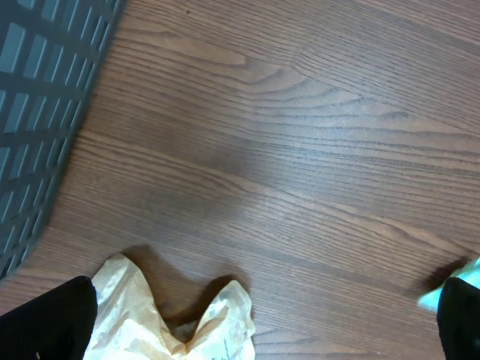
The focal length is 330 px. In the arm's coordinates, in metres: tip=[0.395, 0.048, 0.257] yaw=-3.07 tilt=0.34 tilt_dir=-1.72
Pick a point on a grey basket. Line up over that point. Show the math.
Grey basket: pixel (24, 46)
Spot straight below the gripper: (244, 182)
Gap right in the picture: about -0.128 m
Gap up in the picture: about 0.097 m
Picture right, in the arm's axes = (cos(yaw), sin(yaw)) = (cos(-3.07), sin(-3.07)) = (-0.997, -0.072)
Picture up, in the arm's axes = (-sin(yaw), cos(yaw)) = (0.072, -0.997)
Move = gap right * picture right + gap up * picture up = -0.128 * (-0.997, -0.072) + 0.097 * (0.072, -0.997) = (0.135, -0.087) m
Goal = tip + move = (0.395, 0.048) + (0.135, -0.087) = (0.530, -0.039) m
Length of the move = sqrt(0.135^2 + (-0.087)^2) = 0.161 m
Already lined up (within 0.02 m)? 0.161 >= 0.02, so no
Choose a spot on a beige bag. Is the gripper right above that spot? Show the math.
Beige bag: pixel (131, 334)
Spot straight below the gripper: (244, 182)
Gap right in the picture: about -0.109 m
Gap up in the picture: about -0.142 m
Picture right, in the arm's axes = (cos(yaw), sin(yaw)) = (cos(-3.07), sin(-3.07)) = (-0.997, -0.072)
Picture up, in the arm's axes = (-sin(yaw), cos(yaw)) = (0.072, -0.997)
Move = gap right * picture right + gap up * picture up = -0.109 * (-0.997, -0.072) + (-0.142) * (0.072, -0.997) = (0.098, 0.149) m
Goal = tip + move = (0.395, 0.048) + (0.098, 0.149) = (0.493, 0.197) m
Length of the move = sqrt(0.098^2 + 0.149^2) = 0.178 m
Lined up (within 0.02 m)? 0.178 >= 0.02, so no
